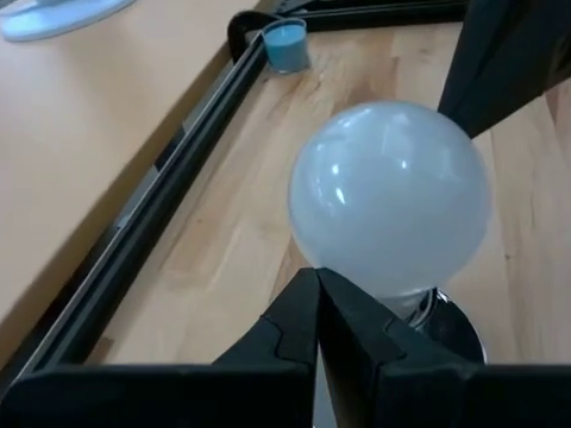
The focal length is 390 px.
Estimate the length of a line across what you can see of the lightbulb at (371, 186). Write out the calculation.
True size ≈ 5.9 cm
Edges: (303, 147), (477, 248)
Apparent size = √((477 - 303)² + (248 - 147)²) = 201 px
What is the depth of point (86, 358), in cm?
23.8
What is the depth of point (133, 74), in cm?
51.3
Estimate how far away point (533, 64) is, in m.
0.10
